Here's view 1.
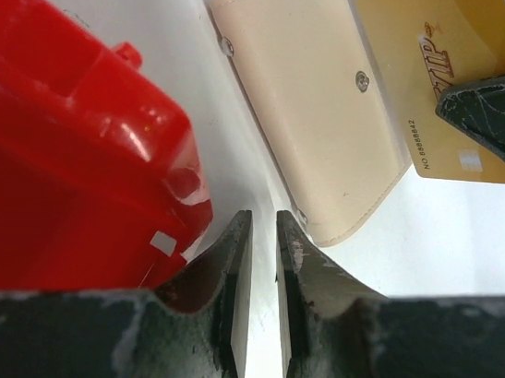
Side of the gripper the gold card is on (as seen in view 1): right
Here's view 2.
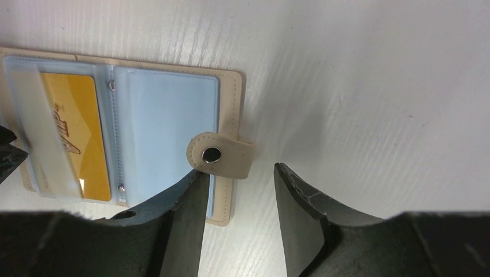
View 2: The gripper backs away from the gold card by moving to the right.
